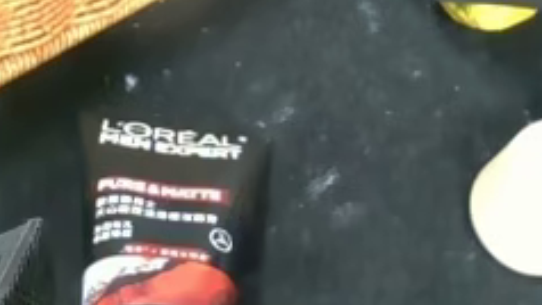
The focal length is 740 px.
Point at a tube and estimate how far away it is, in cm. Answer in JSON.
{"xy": [171, 174], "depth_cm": 27.5}
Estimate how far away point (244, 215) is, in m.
0.28
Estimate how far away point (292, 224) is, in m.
0.30
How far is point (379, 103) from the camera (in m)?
0.32
